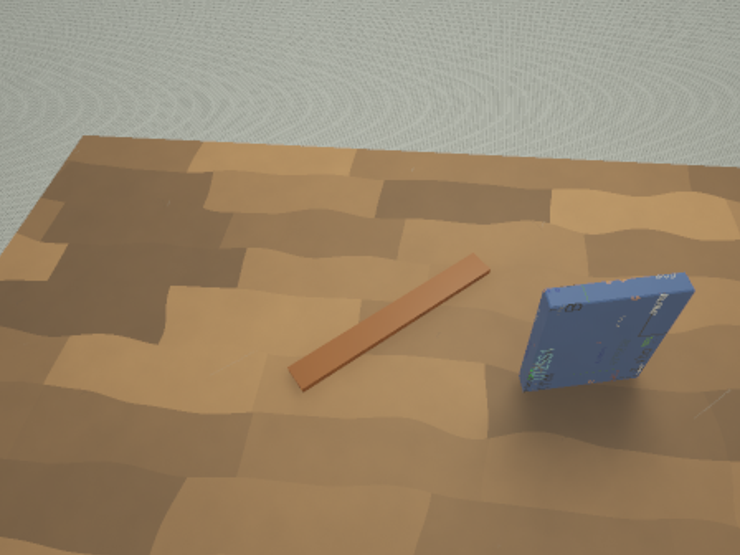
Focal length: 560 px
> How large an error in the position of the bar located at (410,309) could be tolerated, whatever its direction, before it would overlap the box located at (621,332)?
7.9 cm
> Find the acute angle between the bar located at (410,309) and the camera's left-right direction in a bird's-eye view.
34 degrees
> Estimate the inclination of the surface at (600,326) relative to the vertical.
0 degrees
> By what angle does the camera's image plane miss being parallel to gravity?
54 degrees
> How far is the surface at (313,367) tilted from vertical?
90 degrees
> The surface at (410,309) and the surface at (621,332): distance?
15.4 cm
